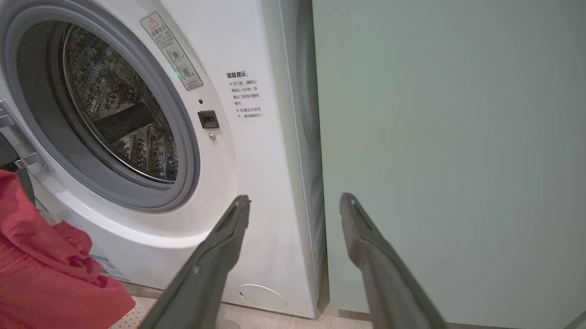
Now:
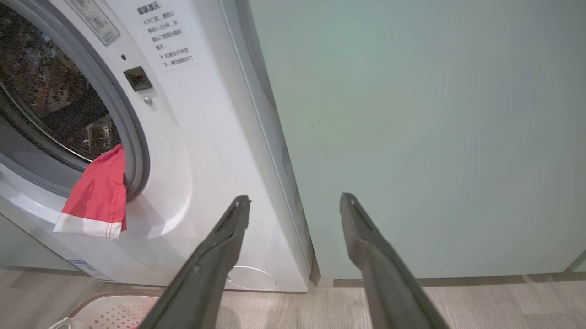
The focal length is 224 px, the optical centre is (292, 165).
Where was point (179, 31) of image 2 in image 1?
[257, 95]
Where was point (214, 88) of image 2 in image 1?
[274, 138]
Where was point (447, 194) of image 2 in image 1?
[458, 248]
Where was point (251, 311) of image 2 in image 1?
[256, 328]
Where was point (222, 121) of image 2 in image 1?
[274, 163]
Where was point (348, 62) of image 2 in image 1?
[388, 135]
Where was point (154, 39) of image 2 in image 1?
[234, 97]
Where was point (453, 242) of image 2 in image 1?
[458, 290]
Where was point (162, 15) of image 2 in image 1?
[246, 82]
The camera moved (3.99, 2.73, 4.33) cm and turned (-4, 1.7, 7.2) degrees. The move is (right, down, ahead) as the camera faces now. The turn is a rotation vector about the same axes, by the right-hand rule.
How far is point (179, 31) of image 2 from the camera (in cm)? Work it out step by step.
In image 1: (257, 95)
Lens distortion: small
Without the rotation = (257, 95) rotated by (4, -1.7, -7.2) degrees = (239, 83)
Disparity in x = 239 - 179 = 60 px
Pixels from centre = 239 - 292 = -53 px
Depth = (focal length × move right - pixels from centre × move ahead) / disparity = (224 × 3.99 - (-53) × 4.33) / 60 = (893.76 - (-229.49)) / 60 = 1123.25 / 60 = 18.7 cm
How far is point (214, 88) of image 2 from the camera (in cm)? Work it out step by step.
In image 1: (274, 138)
Lens distortion: small
Without the rotation = (274, 138) rotated by (4, -1.7, -7.2) degrees = (263, 125)
Disparity in x = 263 - 214 = 49 px
Pixels from centre = 263 - 292 = -29 px
Depth = (focal length × move right - pixels from centre × move ahead) / disparity = (224 × 3.99 - (-29) × 4.33) / 49 = (893.76 - (-125.57)) / 49 = 1019.33 / 49 = 20.8 cm
